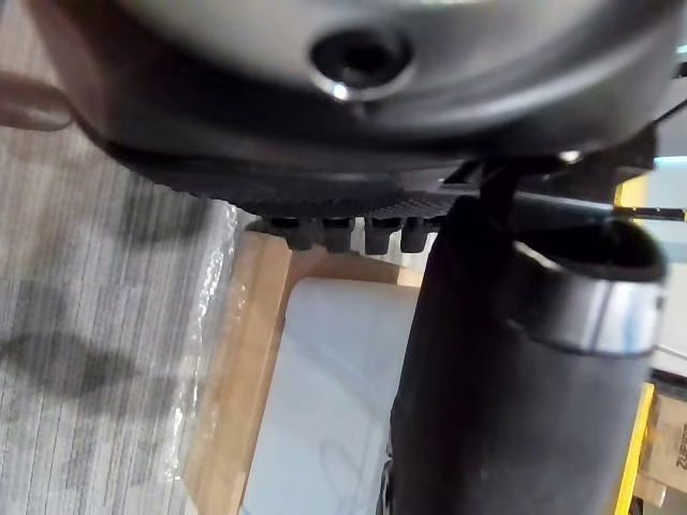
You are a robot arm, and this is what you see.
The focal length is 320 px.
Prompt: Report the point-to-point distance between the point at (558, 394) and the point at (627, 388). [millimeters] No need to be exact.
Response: 10 mm.

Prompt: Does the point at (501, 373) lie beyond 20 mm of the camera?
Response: Yes.

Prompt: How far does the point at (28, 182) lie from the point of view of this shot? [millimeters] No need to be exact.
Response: 479 mm.

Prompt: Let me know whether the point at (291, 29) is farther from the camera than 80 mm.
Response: No.

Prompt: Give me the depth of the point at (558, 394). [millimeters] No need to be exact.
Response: 46 mm.

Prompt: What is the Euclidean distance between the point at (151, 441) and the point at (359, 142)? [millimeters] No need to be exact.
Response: 843 mm.

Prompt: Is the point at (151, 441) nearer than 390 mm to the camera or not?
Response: No.

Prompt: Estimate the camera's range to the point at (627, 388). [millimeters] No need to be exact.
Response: 46 mm.

